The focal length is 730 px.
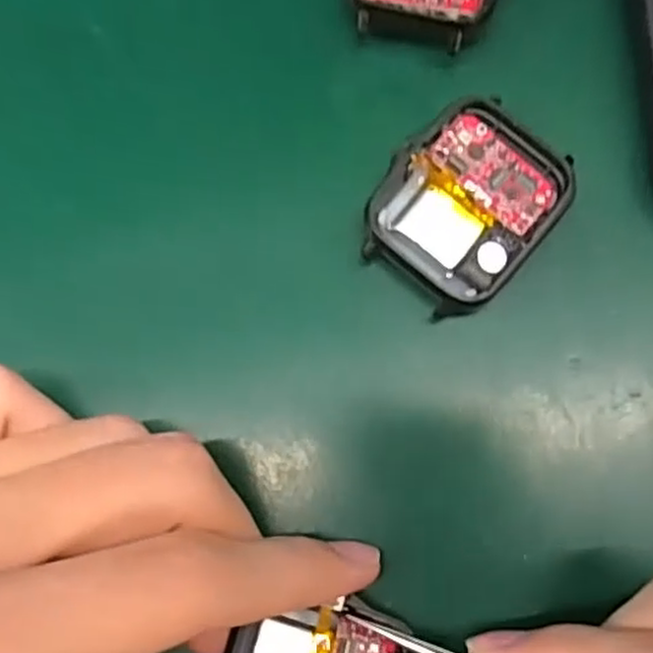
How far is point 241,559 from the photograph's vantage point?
13.6 cm

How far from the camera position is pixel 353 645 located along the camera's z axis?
0.16 meters

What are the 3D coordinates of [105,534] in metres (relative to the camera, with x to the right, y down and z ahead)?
(-0.041, 0.039, 0.132)

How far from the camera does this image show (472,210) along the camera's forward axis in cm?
17.9

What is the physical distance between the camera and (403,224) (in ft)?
0.59

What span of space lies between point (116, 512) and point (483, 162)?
0.380ft

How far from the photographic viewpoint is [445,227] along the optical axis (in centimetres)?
17.9

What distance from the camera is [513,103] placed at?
0.647 ft

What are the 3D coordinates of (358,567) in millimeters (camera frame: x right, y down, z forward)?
(7, 54, 157)

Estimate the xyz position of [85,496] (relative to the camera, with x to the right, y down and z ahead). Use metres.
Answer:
(-0.045, 0.032, 0.133)

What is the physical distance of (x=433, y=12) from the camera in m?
0.19

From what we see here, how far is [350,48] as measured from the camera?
7.79 inches

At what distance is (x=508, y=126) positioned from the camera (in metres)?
0.18
